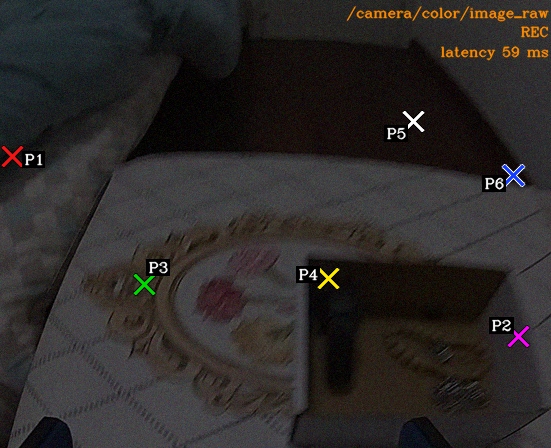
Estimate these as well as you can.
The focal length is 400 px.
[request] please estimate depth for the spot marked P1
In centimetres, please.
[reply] 44.8 centimetres
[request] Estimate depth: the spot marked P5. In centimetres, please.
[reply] 150.4 centimetres
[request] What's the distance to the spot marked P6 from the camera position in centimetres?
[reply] 124.2 centimetres
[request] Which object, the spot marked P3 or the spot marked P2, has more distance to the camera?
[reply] the spot marked P3
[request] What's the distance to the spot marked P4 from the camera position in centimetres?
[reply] 29.9 centimetres
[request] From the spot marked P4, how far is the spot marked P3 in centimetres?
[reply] 16.9 centimetres
